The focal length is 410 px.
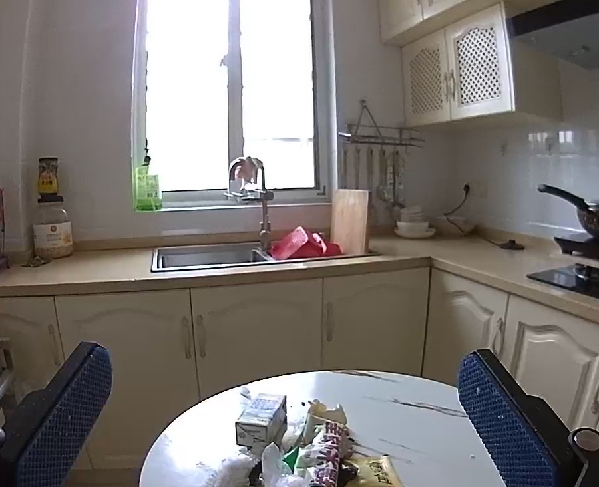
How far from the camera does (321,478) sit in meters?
0.42

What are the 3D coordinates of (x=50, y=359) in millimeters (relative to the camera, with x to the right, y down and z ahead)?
(-753, 360, 1073)

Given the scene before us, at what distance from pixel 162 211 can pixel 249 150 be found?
50.1 centimetres

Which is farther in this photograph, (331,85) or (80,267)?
(331,85)

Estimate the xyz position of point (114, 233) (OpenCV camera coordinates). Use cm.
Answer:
(-76.1, -3.9, 160.8)

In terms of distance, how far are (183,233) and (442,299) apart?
106.7 cm

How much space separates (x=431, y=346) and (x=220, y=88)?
142.3 cm

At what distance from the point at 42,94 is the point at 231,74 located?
2.824 feet

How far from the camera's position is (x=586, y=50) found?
1.03 metres

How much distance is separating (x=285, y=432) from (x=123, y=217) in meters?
1.32

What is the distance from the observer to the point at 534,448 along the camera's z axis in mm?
71

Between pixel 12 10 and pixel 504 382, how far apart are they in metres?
1.89

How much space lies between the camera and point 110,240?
1603 mm

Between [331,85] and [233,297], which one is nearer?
[233,297]

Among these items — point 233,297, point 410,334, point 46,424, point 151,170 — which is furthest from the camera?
point 151,170

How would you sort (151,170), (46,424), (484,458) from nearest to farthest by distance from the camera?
(46,424) < (484,458) < (151,170)

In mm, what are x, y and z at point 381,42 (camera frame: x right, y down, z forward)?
(421, -1007, 1909)

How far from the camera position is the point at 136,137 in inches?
64.73

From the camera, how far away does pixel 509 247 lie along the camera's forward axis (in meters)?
1.57

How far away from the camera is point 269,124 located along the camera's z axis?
189.9cm

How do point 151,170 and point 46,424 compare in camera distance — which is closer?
point 46,424

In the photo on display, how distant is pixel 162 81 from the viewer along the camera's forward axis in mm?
1708

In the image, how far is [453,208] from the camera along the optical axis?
2109mm
